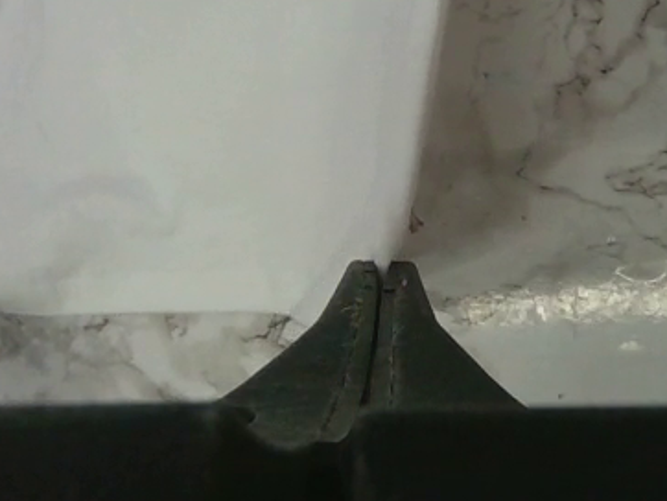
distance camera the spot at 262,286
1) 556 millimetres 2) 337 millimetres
2
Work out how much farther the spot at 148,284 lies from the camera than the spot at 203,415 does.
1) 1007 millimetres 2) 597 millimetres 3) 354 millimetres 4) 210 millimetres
3
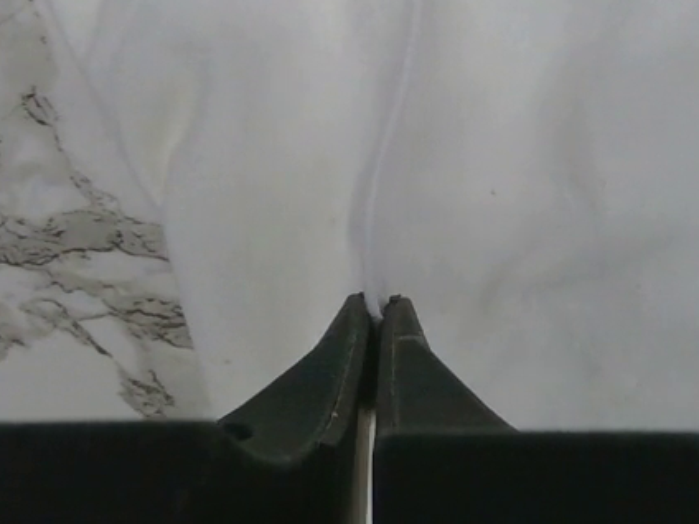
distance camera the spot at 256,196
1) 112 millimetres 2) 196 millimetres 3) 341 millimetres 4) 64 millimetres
2
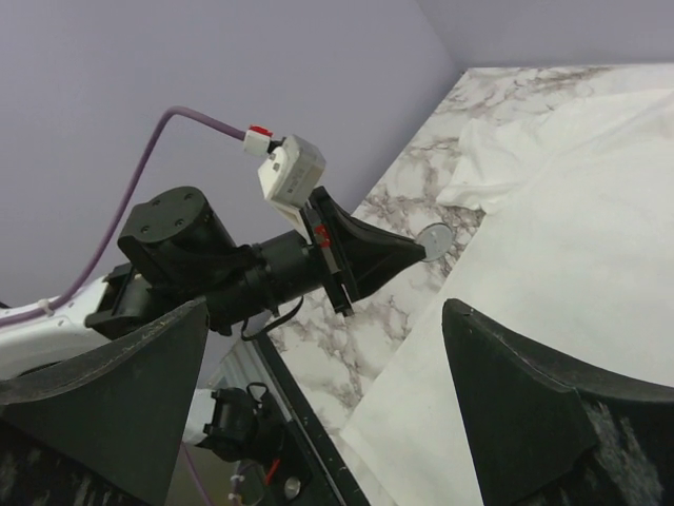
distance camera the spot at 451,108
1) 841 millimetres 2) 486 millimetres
1
